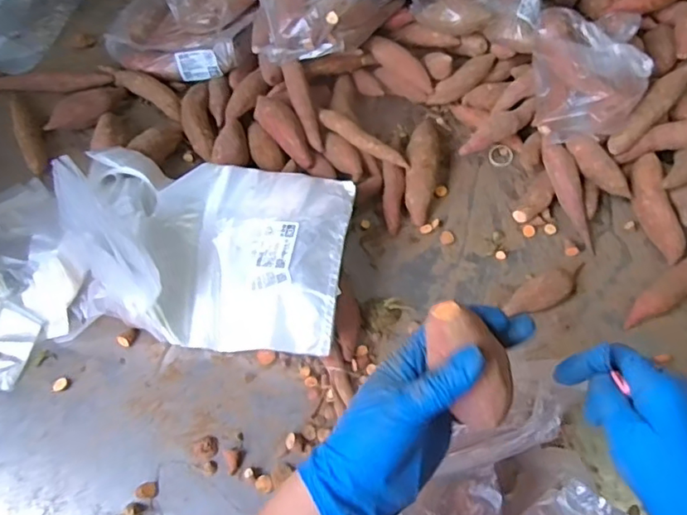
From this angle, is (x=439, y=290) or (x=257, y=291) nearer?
(x=257, y=291)

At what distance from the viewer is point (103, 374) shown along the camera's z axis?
590 millimetres

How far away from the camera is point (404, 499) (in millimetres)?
327

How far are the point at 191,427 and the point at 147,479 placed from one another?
0.06 metres

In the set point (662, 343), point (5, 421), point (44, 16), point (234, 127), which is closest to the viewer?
point (5, 421)

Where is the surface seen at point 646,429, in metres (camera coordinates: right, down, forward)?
(0.185, 0.105, 0.343)

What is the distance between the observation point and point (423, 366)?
13.54 inches

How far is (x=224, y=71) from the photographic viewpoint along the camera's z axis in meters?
0.76

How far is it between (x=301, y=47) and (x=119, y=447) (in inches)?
19.43

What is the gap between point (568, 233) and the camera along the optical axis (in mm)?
693

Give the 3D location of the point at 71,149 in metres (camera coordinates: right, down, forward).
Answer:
(-0.359, -0.143, 0.744)

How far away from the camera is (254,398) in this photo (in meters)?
0.58

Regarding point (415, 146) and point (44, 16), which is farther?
point (44, 16)

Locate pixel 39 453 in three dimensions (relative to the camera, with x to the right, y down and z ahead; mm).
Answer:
(-298, 192, 552)

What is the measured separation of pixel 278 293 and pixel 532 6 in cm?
48.1

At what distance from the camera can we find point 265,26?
28.19 inches

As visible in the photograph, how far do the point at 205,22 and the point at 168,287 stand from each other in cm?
36.7

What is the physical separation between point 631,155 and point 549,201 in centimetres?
12.2

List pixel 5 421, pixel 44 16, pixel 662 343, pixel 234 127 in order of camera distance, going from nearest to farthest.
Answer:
1. pixel 5 421
2. pixel 662 343
3. pixel 234 127
4. pixel 44 16

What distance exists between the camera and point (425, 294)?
2.122 feet

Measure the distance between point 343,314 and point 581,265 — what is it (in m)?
0.29

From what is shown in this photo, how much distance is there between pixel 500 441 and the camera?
1.411 feet
